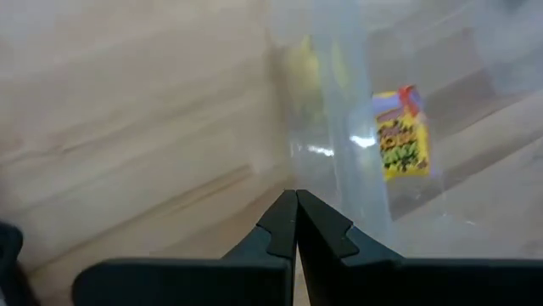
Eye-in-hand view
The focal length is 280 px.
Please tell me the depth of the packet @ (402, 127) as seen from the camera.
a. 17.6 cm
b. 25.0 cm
b
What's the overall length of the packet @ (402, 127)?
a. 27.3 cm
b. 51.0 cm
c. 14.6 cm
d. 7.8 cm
d
